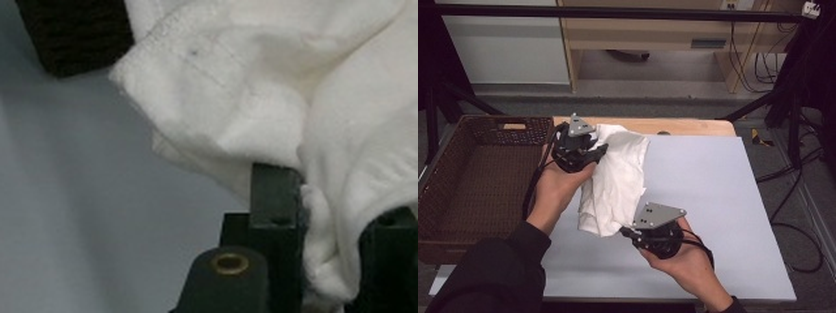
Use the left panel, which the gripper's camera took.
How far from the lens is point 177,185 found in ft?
0.841

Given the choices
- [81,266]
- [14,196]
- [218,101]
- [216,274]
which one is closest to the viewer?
[216,274]

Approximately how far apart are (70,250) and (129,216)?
0.032 m

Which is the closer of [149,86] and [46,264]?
[149,86]

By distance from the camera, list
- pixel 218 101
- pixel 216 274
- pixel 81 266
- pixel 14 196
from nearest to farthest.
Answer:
pixel 216 274
pixel 218 101
pixel 81 266
pixel 14 196

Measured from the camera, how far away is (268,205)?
8.5cm

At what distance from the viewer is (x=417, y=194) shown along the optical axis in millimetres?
81

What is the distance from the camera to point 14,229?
242 millimetres

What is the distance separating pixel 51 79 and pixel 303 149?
9.67 inches

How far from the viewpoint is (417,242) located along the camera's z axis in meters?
0.077

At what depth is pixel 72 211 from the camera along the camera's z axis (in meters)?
0.248

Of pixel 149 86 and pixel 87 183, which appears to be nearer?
pixel 149 86

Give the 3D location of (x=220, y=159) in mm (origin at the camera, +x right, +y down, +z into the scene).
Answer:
(3, 1, 105)

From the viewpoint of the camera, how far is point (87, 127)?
0.928 ft

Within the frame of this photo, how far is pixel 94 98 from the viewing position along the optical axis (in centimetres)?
29.7

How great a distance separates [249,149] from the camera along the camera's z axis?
0.096 m

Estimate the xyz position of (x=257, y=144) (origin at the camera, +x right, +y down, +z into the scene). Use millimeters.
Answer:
(10, -2, 96)

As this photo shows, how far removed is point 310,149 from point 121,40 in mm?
228

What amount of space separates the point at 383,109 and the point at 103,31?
9.07 inches

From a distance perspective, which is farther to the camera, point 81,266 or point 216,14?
point 81,266

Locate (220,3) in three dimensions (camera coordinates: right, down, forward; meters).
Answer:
(0.003, -0.035, 0.108)
